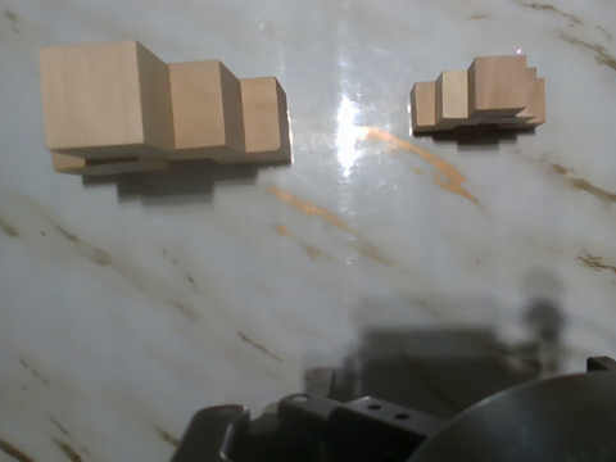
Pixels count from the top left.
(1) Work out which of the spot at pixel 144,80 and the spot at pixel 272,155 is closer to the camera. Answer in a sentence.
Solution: The spot at pixel 144,80 and the spot at pixel 272,155 differ in depth, and the closer of them is the spot at pixel 144,80.
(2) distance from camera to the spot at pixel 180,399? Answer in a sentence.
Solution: In camera coordinates, the spot at pixel 180,399 has a depth of 438mm.
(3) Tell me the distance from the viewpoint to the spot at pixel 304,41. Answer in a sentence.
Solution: The spot at pixel 304,41 lies at roughly 426mm from the camera.
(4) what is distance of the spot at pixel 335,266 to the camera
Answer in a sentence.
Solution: The spot at pixel 335,266 is at a depth of 427mm.
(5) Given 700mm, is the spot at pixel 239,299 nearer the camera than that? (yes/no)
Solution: yes
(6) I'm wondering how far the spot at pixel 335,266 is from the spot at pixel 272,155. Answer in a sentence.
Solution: The actual distance between the spot at pixel 272,155 and the spot at pixel 335,266 is close to 93mm.
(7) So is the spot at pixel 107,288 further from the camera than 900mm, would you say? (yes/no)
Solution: no
